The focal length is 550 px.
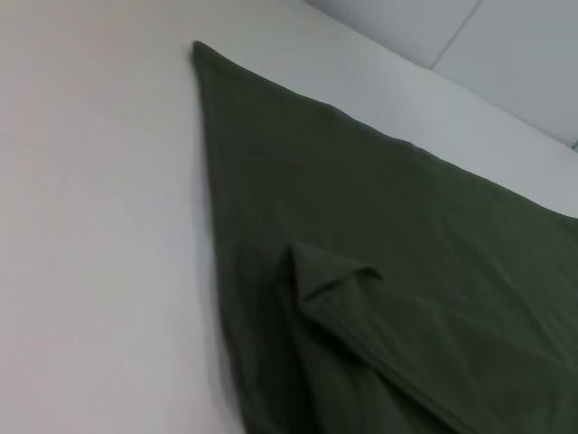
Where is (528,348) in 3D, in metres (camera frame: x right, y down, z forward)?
(0.163, 0.085, 0.368)

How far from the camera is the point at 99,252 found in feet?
0.808

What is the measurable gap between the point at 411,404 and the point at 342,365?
0.046 meters

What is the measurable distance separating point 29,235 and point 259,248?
11.8cm

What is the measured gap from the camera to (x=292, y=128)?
1.470ft

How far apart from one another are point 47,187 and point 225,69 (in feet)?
0.788

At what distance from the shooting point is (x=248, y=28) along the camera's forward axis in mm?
585

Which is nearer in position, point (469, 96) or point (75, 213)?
point (75, 213)

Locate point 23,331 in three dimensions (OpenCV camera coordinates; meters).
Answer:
(-0.093, 0.040, 0.199)

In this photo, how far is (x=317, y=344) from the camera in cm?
26.5

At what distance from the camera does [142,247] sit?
0.262m

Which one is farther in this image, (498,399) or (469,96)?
(469,96)

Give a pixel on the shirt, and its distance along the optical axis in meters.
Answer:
[406, 271], 0.373 meters

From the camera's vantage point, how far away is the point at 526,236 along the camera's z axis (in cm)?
54.2

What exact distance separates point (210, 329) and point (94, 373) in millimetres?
58

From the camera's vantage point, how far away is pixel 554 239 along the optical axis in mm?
578

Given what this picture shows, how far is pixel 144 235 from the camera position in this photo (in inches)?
10.59

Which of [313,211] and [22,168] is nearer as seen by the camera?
[22,168]
